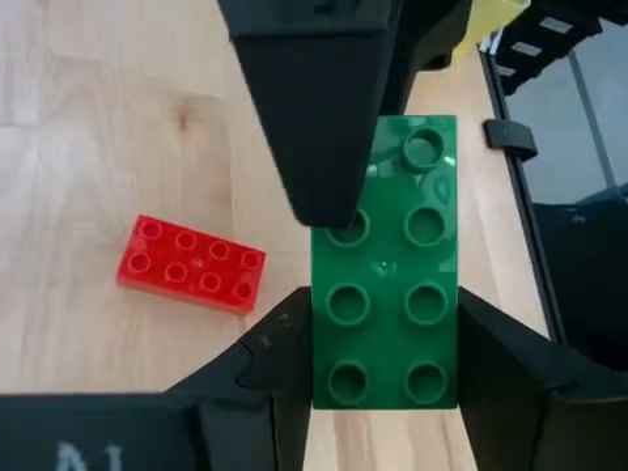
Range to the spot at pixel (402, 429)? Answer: 24.0 cm
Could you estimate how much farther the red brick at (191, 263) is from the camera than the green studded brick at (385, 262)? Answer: 11.3 cm
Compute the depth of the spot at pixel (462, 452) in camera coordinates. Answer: 25.1 cm
